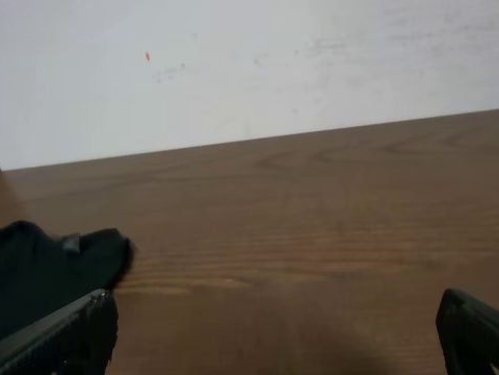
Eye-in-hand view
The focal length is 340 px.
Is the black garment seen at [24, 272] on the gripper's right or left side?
left
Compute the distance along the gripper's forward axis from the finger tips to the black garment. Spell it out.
eight inches
